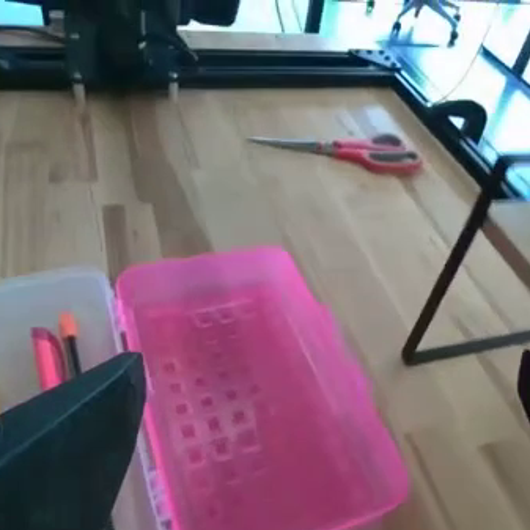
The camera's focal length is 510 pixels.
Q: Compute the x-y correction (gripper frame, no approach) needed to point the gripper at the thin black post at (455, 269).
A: right by 0.092 m, down by 0.045 m
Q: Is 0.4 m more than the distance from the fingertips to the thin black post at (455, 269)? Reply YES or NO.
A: YES
